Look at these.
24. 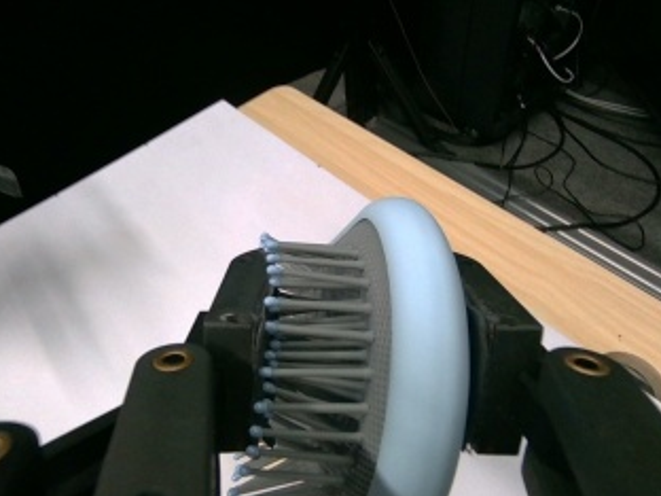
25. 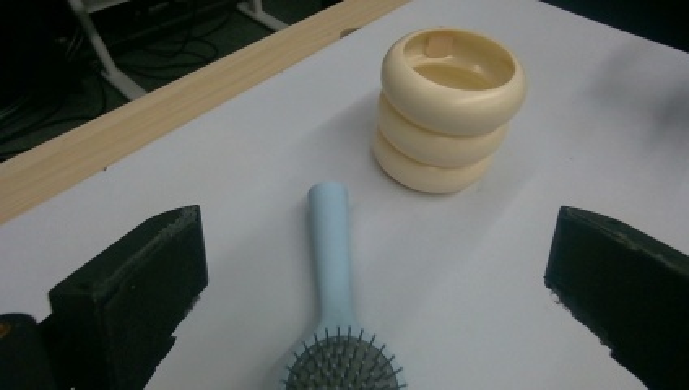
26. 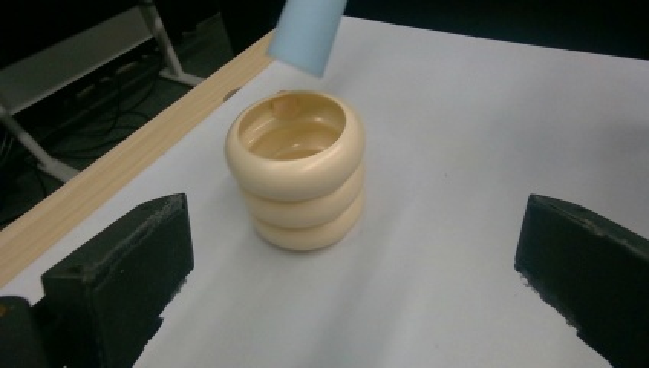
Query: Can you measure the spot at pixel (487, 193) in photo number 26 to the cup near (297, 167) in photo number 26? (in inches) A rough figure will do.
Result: 8 inches
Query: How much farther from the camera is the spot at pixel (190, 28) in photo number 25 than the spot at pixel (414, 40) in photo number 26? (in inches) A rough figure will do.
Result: 48 inches
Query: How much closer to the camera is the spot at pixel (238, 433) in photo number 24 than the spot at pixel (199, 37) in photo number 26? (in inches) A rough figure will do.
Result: 81 inches
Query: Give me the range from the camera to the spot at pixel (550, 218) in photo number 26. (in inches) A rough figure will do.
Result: 3 inches
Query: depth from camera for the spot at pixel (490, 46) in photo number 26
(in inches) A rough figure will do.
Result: 19 inches
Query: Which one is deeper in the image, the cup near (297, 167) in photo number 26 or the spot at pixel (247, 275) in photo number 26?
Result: the spot at pixel (247, 275) in photo number 26
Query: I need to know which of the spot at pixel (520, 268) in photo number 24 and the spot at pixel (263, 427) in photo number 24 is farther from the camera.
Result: the spot at pixel (520, 268) in photo number 24
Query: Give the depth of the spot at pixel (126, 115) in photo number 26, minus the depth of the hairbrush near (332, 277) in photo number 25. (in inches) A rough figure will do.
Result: 56 inches
